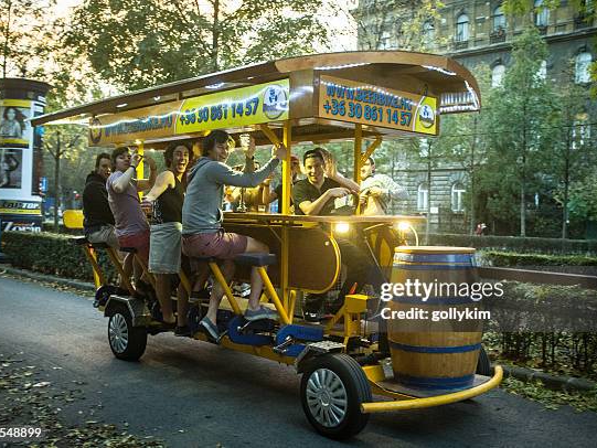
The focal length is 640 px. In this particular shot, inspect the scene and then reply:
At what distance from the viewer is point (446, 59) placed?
18.6ft

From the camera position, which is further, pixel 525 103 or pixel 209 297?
pixel 525 103

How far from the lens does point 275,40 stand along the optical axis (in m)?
13.8

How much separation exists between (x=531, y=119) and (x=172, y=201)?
2588 cm

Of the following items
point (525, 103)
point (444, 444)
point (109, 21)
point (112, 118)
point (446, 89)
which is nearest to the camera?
point (444, 444)

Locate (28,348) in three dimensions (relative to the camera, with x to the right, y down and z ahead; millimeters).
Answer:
(-3218, 1478, 7656)

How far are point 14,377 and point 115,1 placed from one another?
30.2 feet

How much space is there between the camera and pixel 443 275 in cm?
485

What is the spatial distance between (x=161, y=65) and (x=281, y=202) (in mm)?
8104

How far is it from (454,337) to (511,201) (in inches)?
1284

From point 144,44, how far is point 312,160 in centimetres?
765

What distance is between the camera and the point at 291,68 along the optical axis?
5275 mm

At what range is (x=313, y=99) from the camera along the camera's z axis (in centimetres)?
535

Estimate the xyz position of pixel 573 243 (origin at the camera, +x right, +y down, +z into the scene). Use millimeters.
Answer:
(12133, 853, 28079)

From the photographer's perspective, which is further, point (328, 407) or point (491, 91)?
point (491, 91)

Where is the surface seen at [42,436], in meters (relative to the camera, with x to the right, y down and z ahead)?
(-1.89, 1.57, 4.74)

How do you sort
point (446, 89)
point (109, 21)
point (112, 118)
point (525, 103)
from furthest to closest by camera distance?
point (525, 103), point (109, 21), point (112, 118), point (446, 89)

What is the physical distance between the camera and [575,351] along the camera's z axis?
664 centimetres

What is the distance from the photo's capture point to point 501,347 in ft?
24.1

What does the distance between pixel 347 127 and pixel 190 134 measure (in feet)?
5.48

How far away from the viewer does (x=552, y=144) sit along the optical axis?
29.1m

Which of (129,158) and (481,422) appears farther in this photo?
(129,158)

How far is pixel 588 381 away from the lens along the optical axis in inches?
247
